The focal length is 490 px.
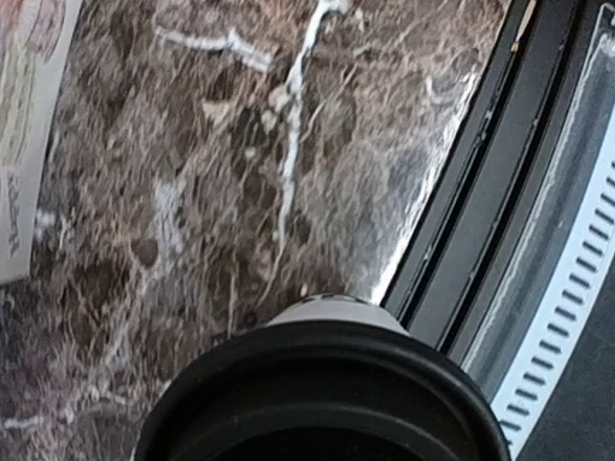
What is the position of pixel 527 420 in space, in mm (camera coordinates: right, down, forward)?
(137, 118, 266)

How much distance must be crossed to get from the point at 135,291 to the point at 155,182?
6.1 centimetres

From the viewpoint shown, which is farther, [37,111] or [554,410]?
[554,410]

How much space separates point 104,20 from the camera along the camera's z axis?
249 mm

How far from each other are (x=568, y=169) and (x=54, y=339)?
320mm

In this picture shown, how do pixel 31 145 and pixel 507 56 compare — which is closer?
pixel 31 145

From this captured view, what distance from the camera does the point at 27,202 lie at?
0.238 metres

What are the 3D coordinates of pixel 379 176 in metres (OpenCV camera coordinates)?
(0.039, -0.029, 0.259)

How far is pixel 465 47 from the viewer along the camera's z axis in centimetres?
25.9

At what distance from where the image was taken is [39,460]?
10.04 inches

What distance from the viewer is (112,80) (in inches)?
9.86

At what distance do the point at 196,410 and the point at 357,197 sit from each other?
18.1 cm

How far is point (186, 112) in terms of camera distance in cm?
25.3

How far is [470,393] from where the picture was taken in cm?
9.1

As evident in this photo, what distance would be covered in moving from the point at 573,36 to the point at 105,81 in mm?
284

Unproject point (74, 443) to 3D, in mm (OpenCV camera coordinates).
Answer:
(-143, 129, 256)

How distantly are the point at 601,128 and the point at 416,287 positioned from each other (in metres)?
0.156

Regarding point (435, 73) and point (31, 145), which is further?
point (435, 73)

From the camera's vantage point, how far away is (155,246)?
0.255m

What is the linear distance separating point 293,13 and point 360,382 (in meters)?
0.224

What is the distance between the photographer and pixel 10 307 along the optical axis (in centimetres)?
25.1
